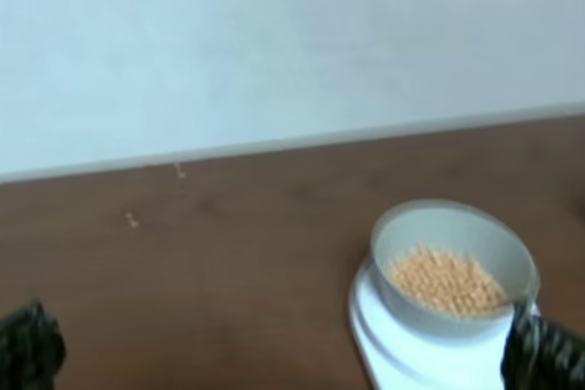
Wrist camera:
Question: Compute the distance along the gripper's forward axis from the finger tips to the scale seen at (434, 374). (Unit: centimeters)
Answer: 16.4cm in the pointing direction.

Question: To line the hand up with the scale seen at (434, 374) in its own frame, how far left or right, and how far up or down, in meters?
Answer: It's 0.103m to the right and 0.202m down.

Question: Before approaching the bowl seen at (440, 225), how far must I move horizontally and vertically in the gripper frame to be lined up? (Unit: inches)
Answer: It's 5.1in to the right and 5.9in down.

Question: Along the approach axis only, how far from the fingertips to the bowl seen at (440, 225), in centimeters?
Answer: Around 27.2cm to go.

